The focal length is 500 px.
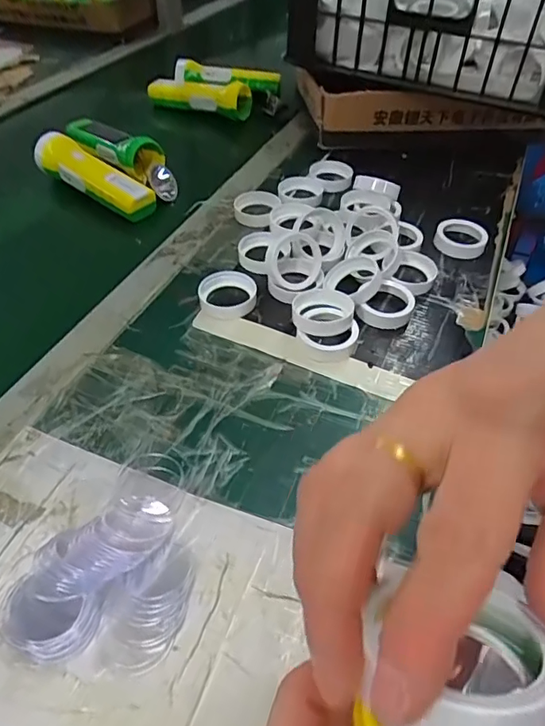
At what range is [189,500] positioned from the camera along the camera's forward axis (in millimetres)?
342

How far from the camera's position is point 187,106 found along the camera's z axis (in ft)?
2.526

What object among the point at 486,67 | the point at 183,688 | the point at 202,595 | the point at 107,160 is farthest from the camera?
the point at 107,160

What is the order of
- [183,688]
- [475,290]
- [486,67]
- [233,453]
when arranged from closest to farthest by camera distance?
[183,688] → [233,453] → [475,290] → [486,67]

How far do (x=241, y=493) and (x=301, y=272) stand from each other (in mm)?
245

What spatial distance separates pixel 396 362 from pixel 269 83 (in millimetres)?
562

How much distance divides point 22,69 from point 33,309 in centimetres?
56.7

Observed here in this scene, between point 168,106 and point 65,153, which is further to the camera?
point 168,106

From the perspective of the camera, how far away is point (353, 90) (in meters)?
0.657

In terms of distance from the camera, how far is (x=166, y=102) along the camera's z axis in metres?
0.789

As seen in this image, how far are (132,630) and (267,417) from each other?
17.0cm

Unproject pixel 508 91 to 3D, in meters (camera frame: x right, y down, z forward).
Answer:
(0.266, -0.307, 0.567)

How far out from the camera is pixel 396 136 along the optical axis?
0.676 metres

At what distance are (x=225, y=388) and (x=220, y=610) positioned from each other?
16.8 centimetres

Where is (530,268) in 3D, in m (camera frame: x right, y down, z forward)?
(0.432, -0.159, 0.842)

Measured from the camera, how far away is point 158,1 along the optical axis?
1.011m

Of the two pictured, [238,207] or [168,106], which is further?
[168,106]

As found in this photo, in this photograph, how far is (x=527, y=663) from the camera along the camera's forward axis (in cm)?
13.9

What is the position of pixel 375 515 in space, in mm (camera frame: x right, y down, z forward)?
(27, 40, 132)

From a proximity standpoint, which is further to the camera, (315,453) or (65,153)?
(65,153)

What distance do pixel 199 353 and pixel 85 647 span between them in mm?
230

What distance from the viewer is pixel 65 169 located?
0.594 meters

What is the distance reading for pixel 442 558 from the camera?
0.386ft
